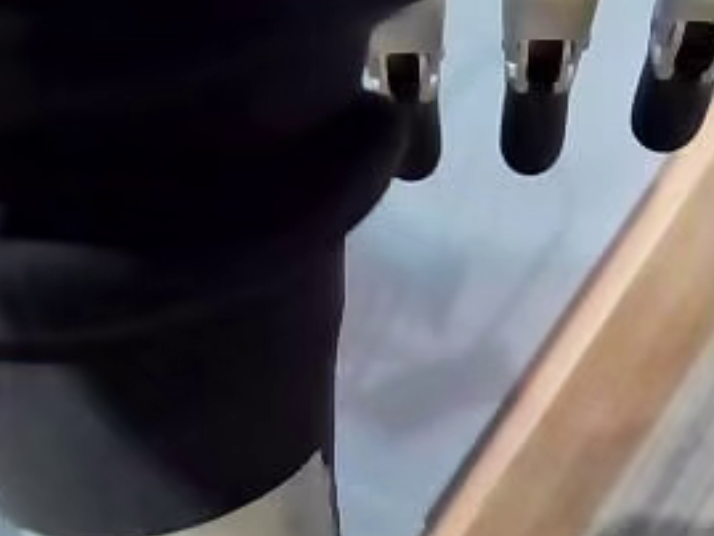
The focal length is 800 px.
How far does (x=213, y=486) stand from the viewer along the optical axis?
61mm

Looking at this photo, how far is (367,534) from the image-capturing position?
0.42 metres

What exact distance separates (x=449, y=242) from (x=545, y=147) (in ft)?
0.61

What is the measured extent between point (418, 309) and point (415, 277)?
0.065 ft

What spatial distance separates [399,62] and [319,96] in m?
0.09

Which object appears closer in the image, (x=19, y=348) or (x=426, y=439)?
(x=19, y=348)

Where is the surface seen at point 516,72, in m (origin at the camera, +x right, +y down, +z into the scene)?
(0.031, -0.037, 0.155)

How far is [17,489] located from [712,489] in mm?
591

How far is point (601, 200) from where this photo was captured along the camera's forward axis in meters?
0.45

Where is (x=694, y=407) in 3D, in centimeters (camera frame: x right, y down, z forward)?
(25.6, 10.5, 58.5)

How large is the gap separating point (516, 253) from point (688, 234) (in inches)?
6.52

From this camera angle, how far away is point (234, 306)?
0.186 ft

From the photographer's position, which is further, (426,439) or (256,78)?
(426,439)

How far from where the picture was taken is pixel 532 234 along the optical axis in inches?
16.17

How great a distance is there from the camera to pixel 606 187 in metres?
0.45

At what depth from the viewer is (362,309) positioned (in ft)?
1.08

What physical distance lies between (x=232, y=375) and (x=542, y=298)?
40.5 cm

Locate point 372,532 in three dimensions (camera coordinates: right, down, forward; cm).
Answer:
(0.9, 14.1, 41.8)

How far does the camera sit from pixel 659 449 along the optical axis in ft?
1.93

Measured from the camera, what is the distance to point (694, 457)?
22.51 inches
